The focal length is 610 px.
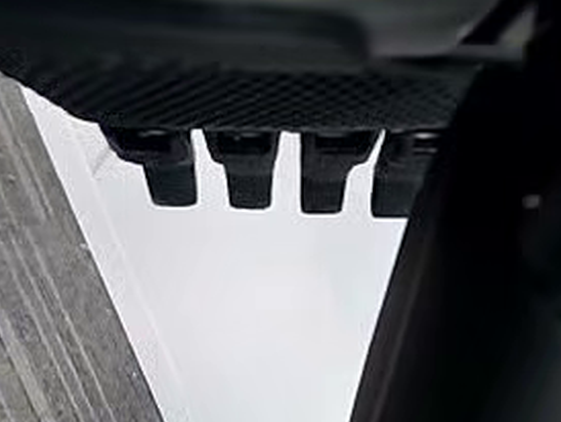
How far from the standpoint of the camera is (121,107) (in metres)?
0.085

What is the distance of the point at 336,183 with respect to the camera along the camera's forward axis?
5.55 inches

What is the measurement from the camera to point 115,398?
603mm

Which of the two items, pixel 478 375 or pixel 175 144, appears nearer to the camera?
pixel 478 375

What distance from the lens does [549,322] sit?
0.129 ft

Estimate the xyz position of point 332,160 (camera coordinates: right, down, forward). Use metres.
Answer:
(0.011, -0.010, 0.124)

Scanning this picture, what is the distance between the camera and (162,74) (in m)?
0.075

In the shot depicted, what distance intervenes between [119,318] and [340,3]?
60.9 cm

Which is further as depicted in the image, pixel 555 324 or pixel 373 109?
pixel 373 109

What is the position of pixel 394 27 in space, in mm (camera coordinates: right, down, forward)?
(9, -14, 52)

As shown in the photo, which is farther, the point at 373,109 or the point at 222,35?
the point at 373,109

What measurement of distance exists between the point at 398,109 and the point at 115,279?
21.58 inches

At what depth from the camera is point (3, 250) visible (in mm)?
589

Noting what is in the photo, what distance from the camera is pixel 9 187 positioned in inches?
23.84

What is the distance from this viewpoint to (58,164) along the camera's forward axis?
2.025 ft

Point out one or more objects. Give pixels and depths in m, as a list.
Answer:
- floor (31, 400): 0.566 m

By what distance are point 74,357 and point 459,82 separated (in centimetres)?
59.5

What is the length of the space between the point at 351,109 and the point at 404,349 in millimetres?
38
